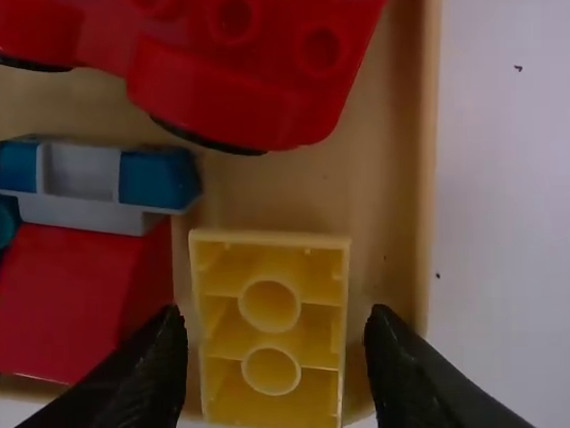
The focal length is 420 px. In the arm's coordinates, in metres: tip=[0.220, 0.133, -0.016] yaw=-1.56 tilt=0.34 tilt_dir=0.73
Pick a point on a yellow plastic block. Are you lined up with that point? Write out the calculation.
Yellow plastic block: pixel (272, 338)
Going straight down, the gripper lands at: (272, 329)
Error right in the image ≈ 0.001 m
Error up in the image ≈ 0.001 m
Image right, in the arm's axes = (cos(yaw), sin(yaw)) = (cos(-1.56), sin(-1.56)) = (0.011, -1.000)
Image up, in the arm's axes = (-sin(yaw), cos(yaw)) = (1.000, 0.011)
Move = error right · image right + error up · image up = 0.001 · (0.011, -1.000) + 0.001 · (1.000, 0.011) = (0.001, -0.001) m
Target = tip + move = (0.220, 0.133) + (0.001, -0.001) = (0.221, 0.132) m
Length of the move = √(0.001² + (-0.001)²) = 0.001 m
Lined up (within 0.02 m)? 0.001 < 0.02, so yes
